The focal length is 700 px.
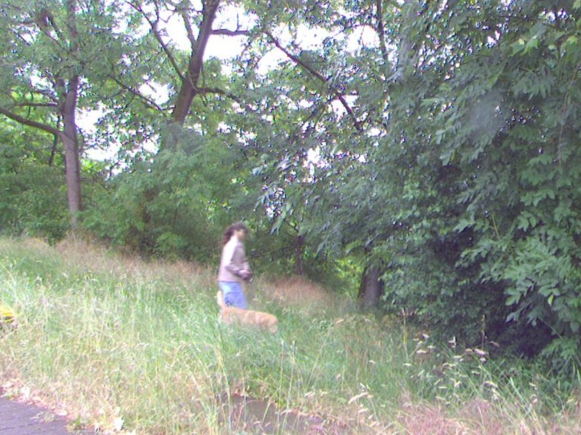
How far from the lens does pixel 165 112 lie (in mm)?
19098

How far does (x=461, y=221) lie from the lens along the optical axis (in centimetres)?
523

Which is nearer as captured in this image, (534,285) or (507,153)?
(534,285)

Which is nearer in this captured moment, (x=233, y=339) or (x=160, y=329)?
(x=233, y=339)

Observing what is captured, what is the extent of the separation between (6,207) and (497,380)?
1426cm

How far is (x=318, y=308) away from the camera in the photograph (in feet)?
43.9

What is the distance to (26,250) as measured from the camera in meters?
14.7

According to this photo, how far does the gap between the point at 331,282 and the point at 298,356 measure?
11.7 meters

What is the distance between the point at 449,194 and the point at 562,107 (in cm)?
153

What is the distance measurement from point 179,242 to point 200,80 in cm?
381

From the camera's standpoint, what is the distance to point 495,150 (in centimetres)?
456

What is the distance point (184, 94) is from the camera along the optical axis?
17051mm

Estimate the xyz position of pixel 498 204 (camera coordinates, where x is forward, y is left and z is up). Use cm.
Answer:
(464, -141, 9)

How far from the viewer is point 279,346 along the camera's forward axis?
6.94 meters

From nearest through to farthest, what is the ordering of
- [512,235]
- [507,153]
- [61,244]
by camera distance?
[512,235], [507,153], [61,244]

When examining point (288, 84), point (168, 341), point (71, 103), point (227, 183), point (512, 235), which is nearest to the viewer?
point (512, 235)

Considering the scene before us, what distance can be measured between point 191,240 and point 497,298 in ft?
39.8

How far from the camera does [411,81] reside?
16.8 feet

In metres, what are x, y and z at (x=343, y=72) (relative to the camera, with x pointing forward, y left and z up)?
(5.17, -0.40, 1.01)

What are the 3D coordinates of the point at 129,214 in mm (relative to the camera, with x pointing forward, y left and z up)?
(15266, 3237, 30)

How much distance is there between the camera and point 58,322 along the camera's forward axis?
6654 mm

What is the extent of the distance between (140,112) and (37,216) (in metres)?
3.26

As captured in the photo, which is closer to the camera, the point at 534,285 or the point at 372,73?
the point at 534,285
